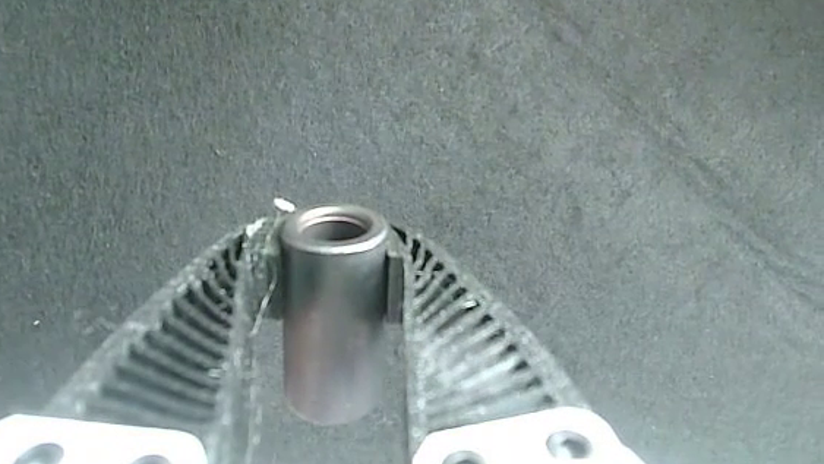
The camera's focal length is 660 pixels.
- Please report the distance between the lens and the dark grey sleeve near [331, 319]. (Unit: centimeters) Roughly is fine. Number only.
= 12
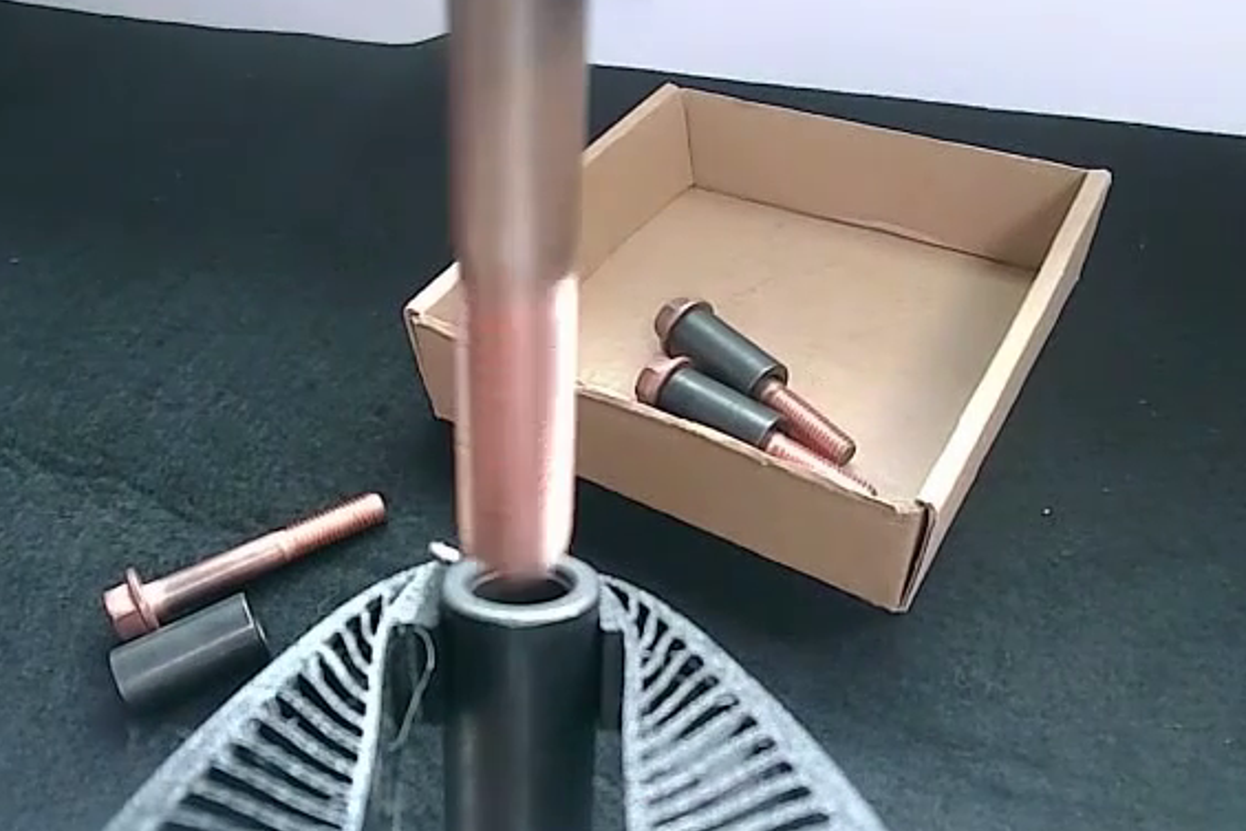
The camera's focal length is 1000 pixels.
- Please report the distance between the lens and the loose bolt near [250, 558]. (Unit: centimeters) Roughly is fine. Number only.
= 28
